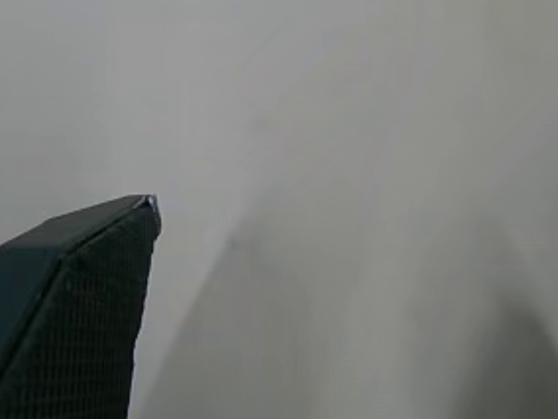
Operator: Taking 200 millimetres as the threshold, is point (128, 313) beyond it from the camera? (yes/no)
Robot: no
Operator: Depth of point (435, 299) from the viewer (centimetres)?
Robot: 12.5
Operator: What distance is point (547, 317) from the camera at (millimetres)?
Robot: 124
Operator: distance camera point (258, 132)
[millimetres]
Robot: 146
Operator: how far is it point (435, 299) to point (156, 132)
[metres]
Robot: 0.059
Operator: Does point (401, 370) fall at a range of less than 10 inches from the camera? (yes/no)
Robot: yes
